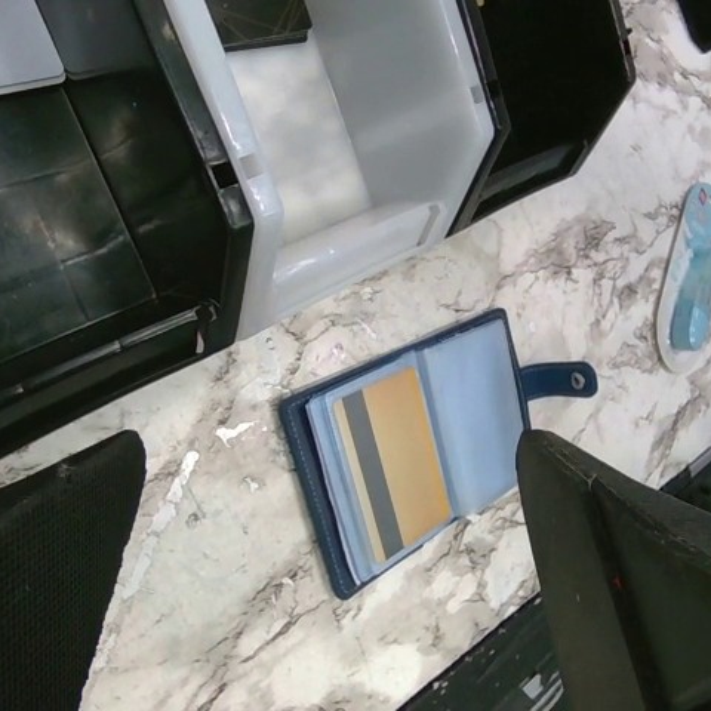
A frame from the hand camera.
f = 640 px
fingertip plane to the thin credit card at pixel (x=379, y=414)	101 mm
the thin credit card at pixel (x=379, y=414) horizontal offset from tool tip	17 mm right
